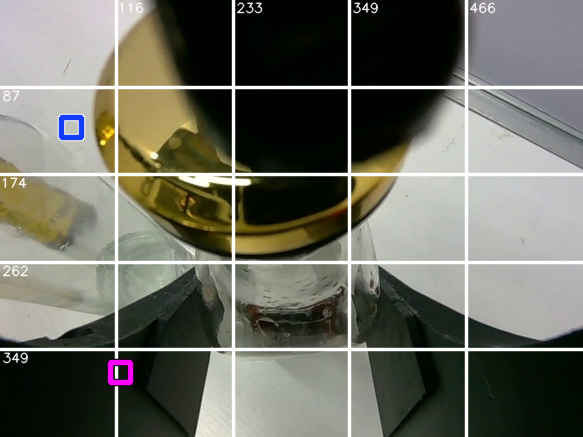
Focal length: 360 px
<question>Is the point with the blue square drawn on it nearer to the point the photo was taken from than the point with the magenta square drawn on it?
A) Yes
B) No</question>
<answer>B</answer>
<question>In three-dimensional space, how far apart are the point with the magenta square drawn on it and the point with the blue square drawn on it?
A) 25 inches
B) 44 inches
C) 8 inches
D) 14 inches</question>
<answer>D</answer>
